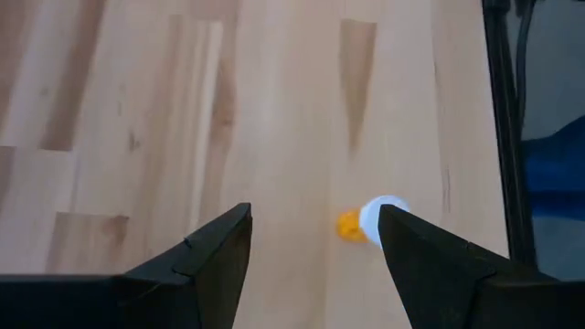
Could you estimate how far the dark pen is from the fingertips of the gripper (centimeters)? I can't see the dark pen here.
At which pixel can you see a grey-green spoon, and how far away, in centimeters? I don't see the grey-green spoon anywhere in the frame.
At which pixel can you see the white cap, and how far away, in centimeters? (366,222), 14.9 centimetres
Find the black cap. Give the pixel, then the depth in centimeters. I don't see any black cap in this image.
